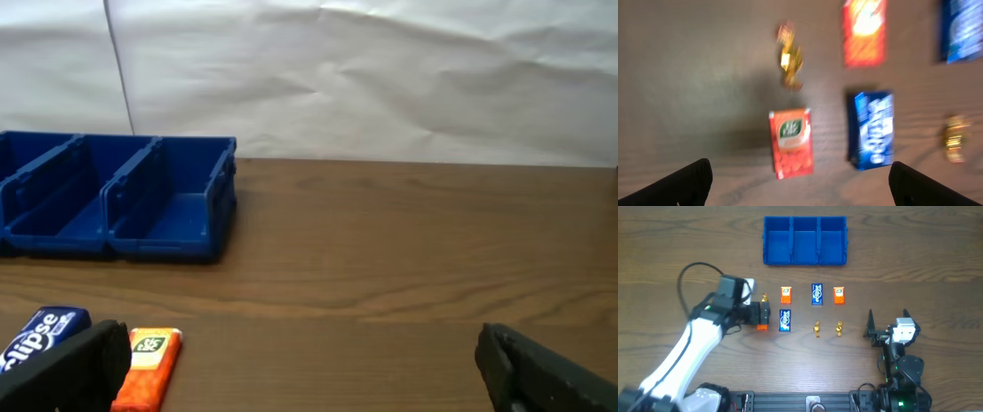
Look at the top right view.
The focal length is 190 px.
1. Identify whether the blue pack at [872, 131] is left or right of the gripper in the image.
right
2. Moving forward 10 centimeters along where it's aimed, does the hand stay short of the blue pack at [872, 131]? (Y/N)
N.
